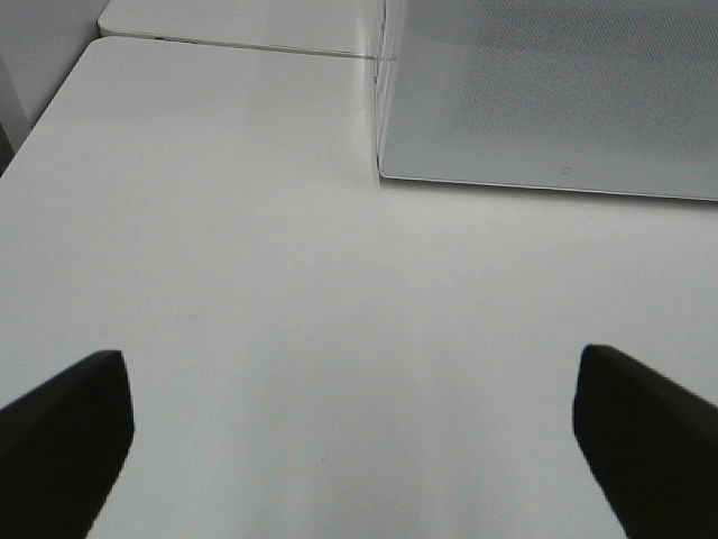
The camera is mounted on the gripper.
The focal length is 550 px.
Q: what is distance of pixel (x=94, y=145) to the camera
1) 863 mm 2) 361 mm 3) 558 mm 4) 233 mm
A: 3
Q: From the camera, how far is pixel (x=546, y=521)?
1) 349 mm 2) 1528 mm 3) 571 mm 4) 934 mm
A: 1
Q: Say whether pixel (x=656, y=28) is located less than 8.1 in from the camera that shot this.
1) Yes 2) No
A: 2
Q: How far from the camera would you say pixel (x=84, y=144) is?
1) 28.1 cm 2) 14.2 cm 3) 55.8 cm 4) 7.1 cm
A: 3
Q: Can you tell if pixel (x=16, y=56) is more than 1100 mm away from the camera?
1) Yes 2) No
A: 2
